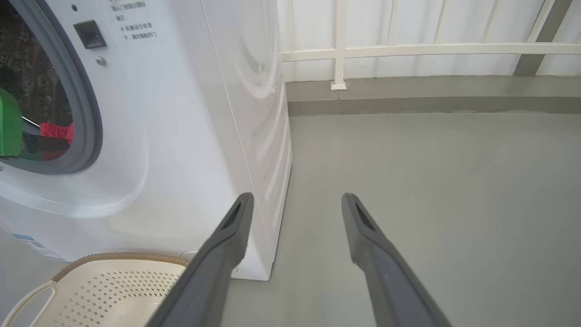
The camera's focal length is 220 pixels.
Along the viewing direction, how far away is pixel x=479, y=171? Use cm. 60.1 centimeters.
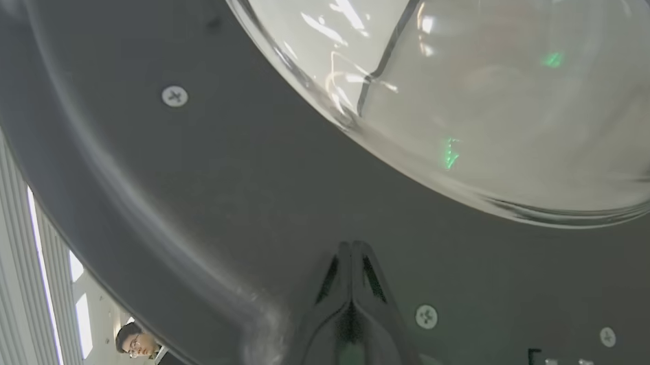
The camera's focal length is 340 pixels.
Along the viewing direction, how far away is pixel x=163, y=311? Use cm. 9.8 centimeters.
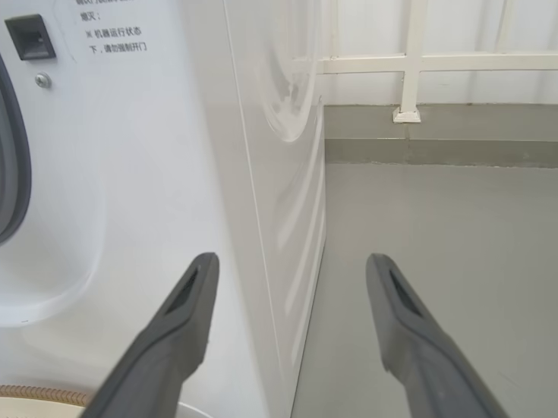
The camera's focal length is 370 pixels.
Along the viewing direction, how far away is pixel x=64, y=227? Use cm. 26.4 centimeters.
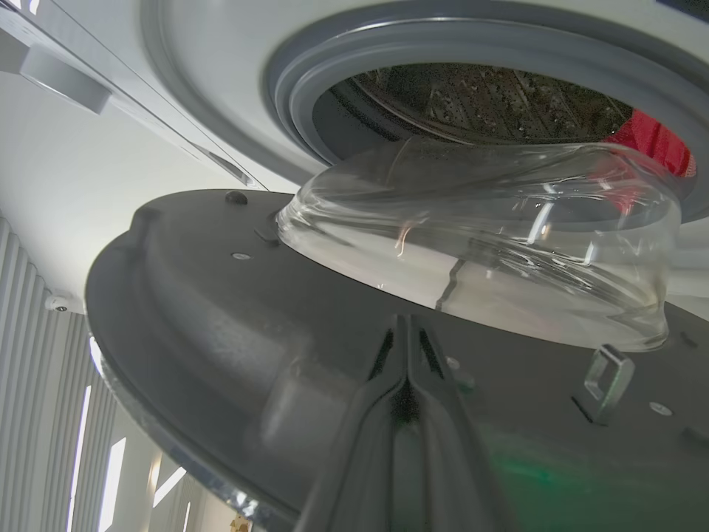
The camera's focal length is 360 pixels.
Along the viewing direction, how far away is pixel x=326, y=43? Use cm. 14.9 centimeters.
